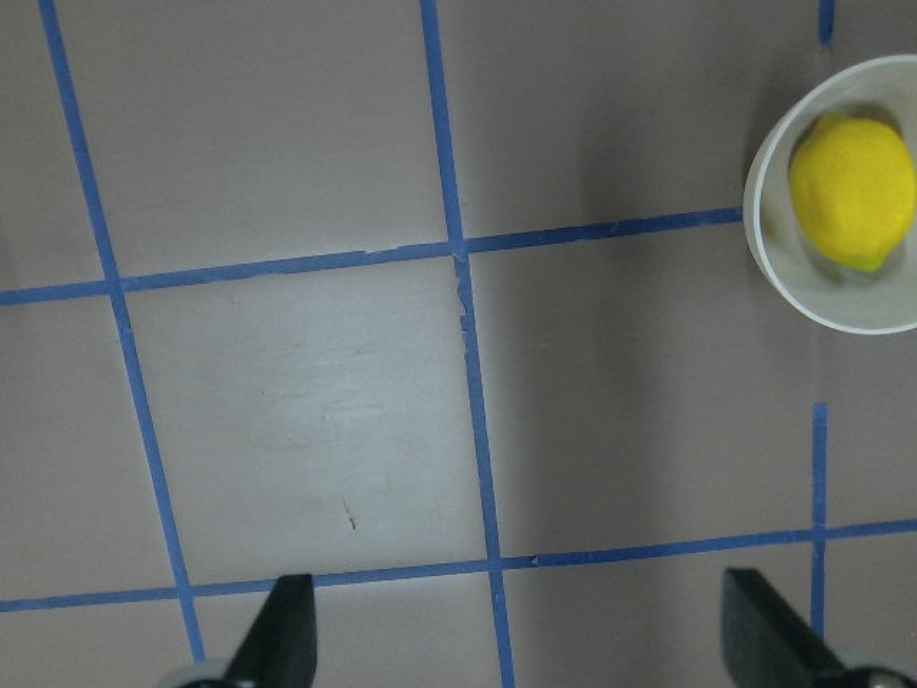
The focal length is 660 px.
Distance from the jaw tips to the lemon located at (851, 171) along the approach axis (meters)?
0.234 m
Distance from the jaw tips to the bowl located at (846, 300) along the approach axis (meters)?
0.269 m
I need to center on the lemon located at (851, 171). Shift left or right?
Right
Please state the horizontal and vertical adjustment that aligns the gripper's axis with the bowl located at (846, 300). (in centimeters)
Right: 22.8 cm, up: 5.7 cm
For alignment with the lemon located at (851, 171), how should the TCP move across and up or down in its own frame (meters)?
Right: 0.207 m, up: 0.132 m
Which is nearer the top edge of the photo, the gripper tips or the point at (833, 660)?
The gripper tips
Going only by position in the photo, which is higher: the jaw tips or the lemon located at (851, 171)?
The lemon located at (851, 171)
